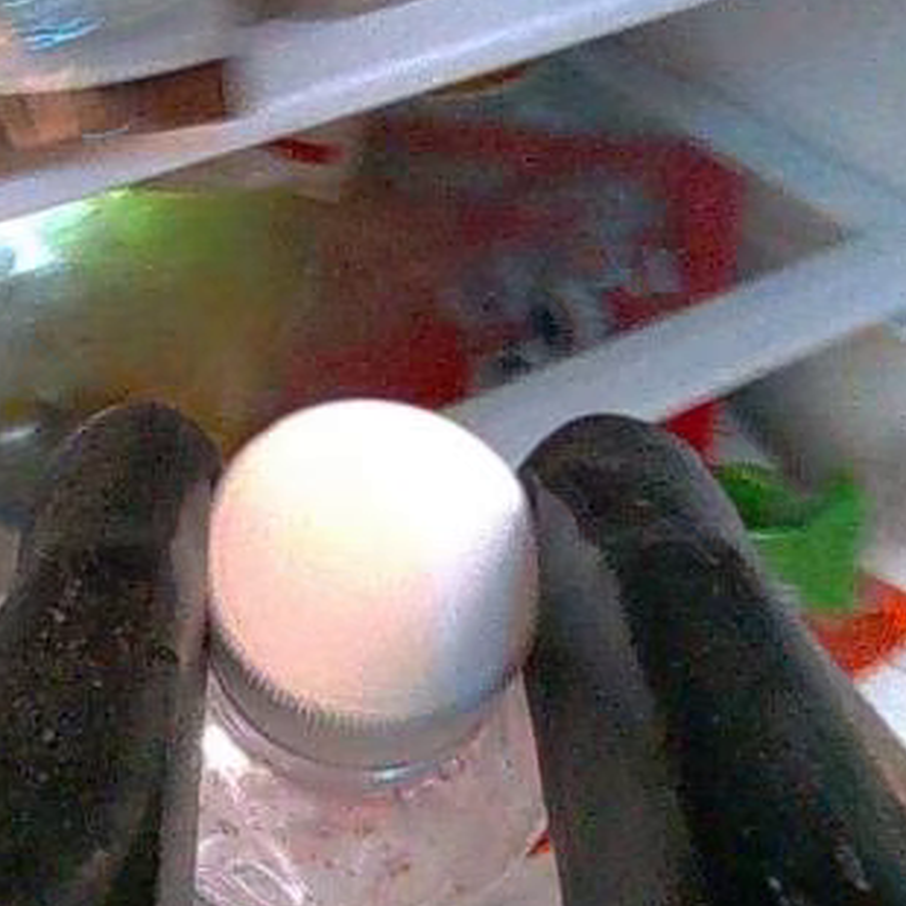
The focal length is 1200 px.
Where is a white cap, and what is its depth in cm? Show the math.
Location: (369, 527)
Endpoints: (374, 401), (374, 767)
Size in the image = 767 - 401 = 366 px
Actual size ≈ 2.9 cm
Distance = focal length * actual size / size in the image = 1200 * 2.9 / 366 = 9.5 cm
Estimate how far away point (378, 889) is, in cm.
10.3
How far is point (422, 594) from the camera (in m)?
0.09
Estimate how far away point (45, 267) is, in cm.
34.4
